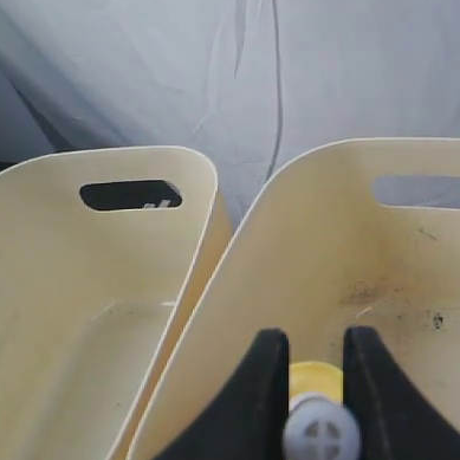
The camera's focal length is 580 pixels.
fingertips to the round cap at pixel (x=322, y=438) under 1.9 inches?
1. No
2. Yes
2

